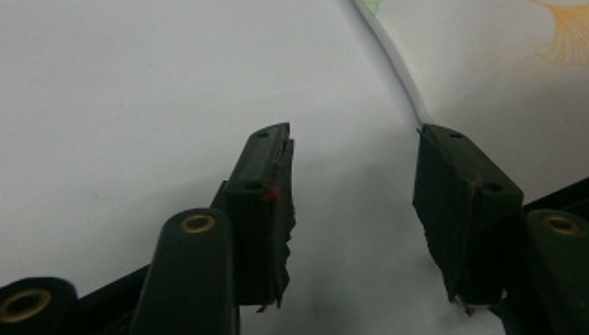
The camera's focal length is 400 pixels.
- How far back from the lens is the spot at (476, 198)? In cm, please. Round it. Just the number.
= 7
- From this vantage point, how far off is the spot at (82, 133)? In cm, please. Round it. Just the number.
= 14
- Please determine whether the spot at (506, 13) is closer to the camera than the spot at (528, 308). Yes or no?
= no
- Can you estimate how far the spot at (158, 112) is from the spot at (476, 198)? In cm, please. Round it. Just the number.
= 12
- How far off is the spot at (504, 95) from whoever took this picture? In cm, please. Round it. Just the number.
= 16
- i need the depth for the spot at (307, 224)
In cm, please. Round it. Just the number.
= 13
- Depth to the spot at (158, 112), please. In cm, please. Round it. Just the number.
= 15
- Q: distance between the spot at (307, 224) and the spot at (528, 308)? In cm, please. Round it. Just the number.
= 8
